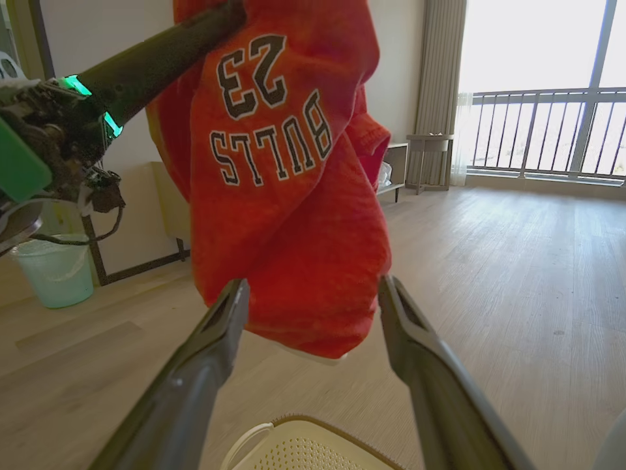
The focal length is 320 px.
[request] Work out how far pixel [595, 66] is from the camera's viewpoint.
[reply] Approximately 2.533 m.
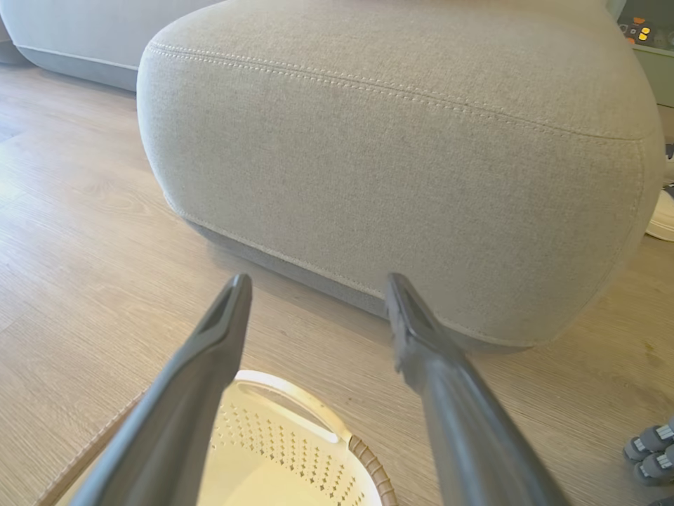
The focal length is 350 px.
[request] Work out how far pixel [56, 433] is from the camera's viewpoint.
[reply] Approximately 0.392 m.
